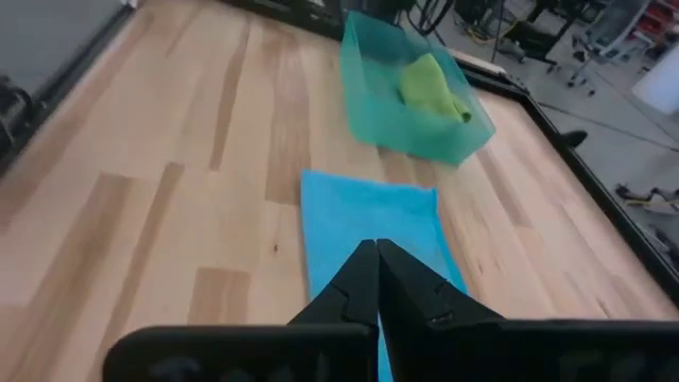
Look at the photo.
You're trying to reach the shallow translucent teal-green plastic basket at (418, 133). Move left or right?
right

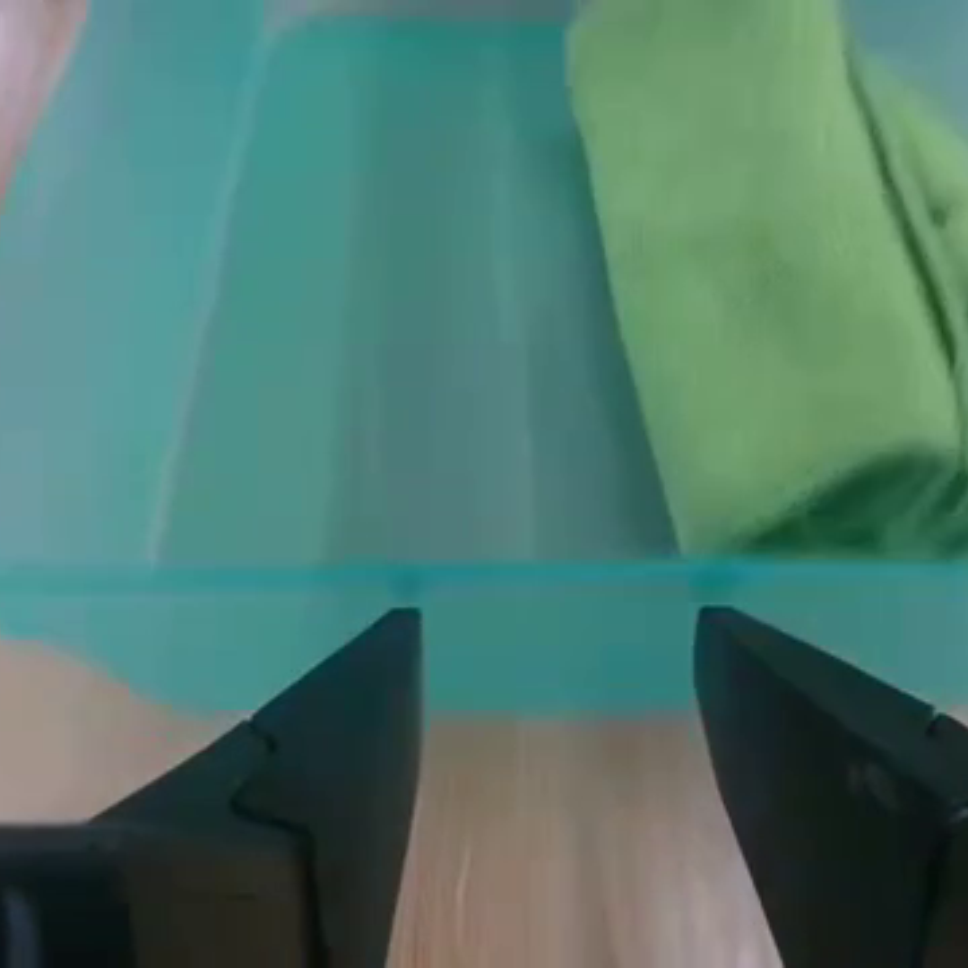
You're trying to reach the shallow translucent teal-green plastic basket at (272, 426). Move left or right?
left

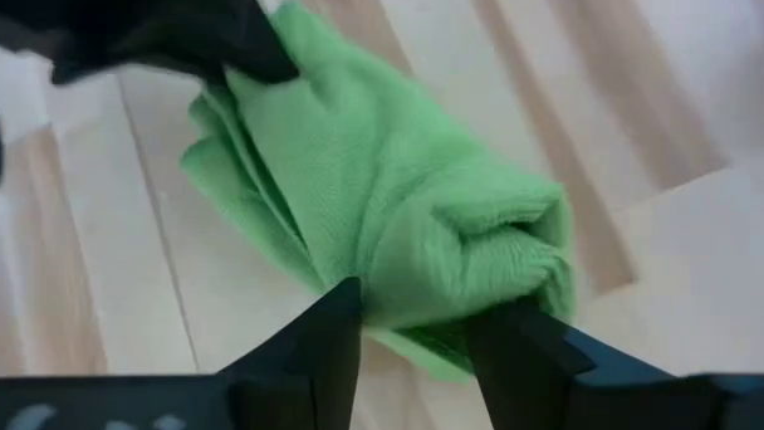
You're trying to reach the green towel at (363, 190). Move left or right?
left

